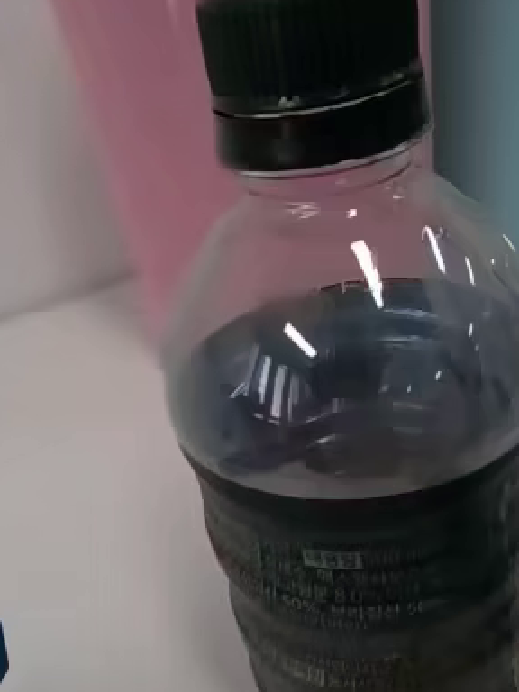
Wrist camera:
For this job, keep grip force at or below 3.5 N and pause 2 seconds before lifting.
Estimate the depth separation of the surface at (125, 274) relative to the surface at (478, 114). Approximately 12.1 centimetres.
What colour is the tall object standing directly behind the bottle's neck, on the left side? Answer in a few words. Pink
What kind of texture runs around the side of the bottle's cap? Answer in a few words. Fine vertical ridges
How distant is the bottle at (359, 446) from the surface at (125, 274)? Approximately 39.7 centimetres.
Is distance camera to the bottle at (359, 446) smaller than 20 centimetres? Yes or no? Yes.
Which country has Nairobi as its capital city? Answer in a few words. Kenya
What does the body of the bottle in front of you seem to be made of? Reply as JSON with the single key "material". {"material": "clear plastic"}
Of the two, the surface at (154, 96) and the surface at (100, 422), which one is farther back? The surface at (100, 422).
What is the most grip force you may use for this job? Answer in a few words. 3.5 N
